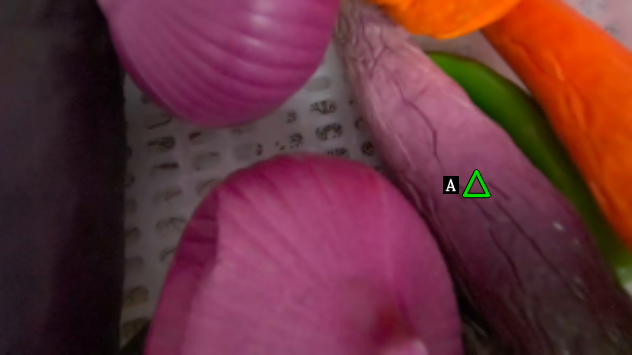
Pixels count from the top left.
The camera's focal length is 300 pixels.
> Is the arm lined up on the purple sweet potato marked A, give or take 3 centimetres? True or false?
false
